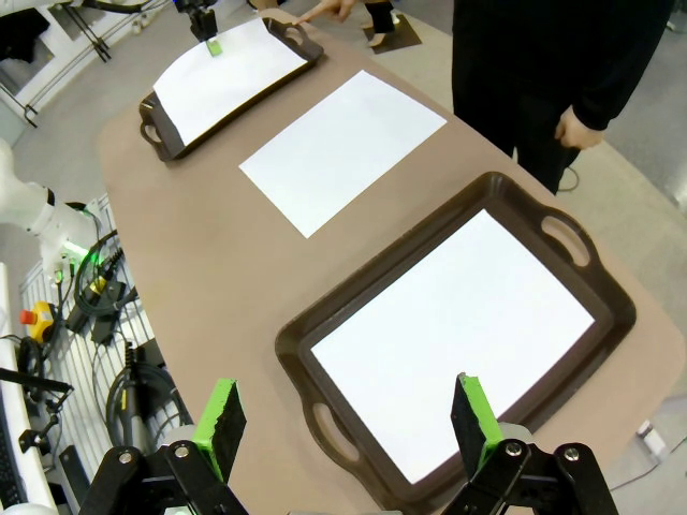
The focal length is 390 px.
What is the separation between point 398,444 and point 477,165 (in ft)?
1.319

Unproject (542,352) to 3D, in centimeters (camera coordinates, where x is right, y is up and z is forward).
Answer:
(23.7, -10.1, 41.8)

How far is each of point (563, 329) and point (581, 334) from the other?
2.6 cm

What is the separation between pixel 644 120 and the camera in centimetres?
146.0

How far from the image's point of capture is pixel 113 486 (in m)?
0.072

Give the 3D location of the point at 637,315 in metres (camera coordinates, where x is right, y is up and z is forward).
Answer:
(0.378, -0.061, 0.399)

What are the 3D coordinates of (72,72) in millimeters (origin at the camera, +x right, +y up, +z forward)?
(-2991, 2152, 3088)

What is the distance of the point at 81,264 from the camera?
32.17 inches

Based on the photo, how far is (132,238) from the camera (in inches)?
25.71

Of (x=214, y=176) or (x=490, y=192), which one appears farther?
(x=214, y=176)

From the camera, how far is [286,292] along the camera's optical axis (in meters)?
0.535

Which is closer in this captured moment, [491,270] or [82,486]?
[491,270]

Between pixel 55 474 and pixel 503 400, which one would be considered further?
pixel 55 474

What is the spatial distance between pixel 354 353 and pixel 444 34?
2.201m

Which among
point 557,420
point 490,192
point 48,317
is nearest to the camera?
point 557,420

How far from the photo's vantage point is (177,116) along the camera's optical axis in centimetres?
75.6

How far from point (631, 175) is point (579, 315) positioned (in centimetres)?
147.3

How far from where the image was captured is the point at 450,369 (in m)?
0.438

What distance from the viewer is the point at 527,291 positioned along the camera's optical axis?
450mm

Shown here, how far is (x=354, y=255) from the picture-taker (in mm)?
532

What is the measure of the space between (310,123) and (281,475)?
22.00 inches

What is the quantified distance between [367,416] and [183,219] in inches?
17.81

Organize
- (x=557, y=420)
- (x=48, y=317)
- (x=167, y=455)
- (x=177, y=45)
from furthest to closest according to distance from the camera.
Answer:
1. (x=177, y=45)
2. (x=48, y=317)
3. (x=557, y=420)
4. (x=167, y=455)
